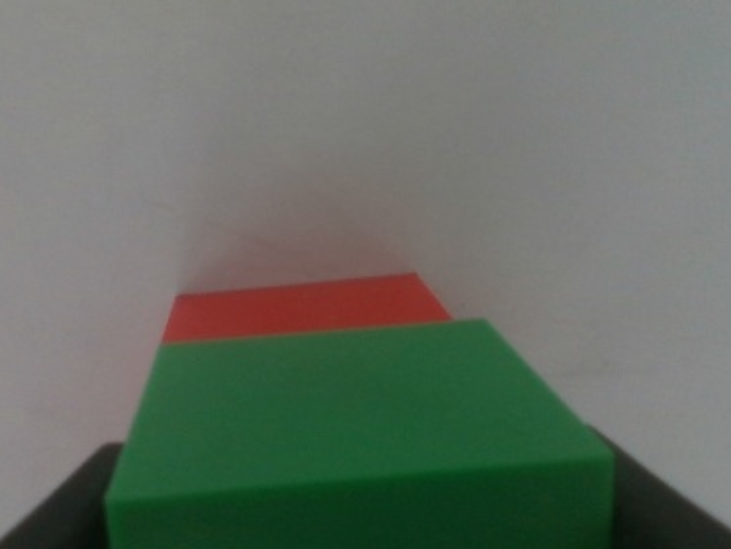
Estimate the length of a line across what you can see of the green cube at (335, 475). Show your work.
True size: about 5.4 cm
Opposite edges: (114, 475), (610, 475)
Apparent size = 610 - 114 = 496 px
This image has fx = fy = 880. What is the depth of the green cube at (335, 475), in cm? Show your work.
Distance = focal length * true size / apparent size = 880 * 5.4 / 496 = 9.6 cm
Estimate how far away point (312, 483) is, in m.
0.091
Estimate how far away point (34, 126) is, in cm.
17.1
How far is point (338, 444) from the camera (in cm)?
10.0
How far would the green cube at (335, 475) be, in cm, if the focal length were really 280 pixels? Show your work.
Distance = focal length * true size / apparent size = 280 * 5.4 / 496 = 3.0 cm
